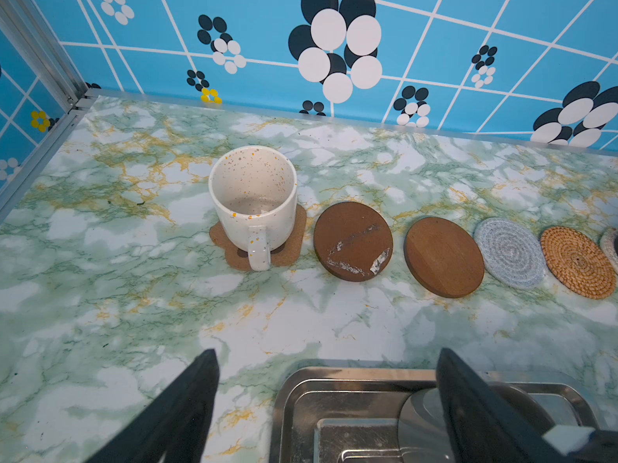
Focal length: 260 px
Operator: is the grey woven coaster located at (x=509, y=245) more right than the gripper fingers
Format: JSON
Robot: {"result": true}
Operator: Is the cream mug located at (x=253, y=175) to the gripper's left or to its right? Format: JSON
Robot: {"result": "left"}
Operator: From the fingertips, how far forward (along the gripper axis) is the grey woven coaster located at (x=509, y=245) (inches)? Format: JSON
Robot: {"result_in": 10.3}
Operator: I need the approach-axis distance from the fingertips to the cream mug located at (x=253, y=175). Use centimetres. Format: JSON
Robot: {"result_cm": 25.1}
